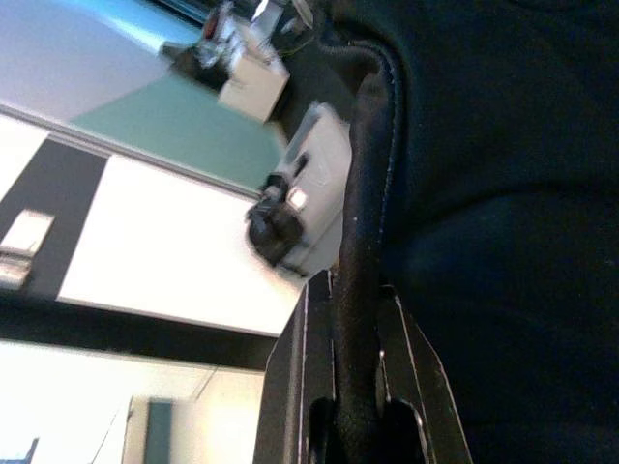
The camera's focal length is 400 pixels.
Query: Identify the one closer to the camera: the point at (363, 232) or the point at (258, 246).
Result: the point at (363, 232)
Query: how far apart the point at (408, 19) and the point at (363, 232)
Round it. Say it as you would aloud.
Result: five centimetres
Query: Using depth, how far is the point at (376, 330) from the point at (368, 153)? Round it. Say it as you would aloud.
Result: four centimetres
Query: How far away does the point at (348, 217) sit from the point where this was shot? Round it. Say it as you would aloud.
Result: nine centimetres
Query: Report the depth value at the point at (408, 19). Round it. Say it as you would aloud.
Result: nine centimetres
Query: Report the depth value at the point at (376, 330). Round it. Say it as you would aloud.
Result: seven centimetres
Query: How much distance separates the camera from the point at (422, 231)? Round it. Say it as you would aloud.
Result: ten centimetres
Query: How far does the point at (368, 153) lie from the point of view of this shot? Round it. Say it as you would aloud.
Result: nine centimetres
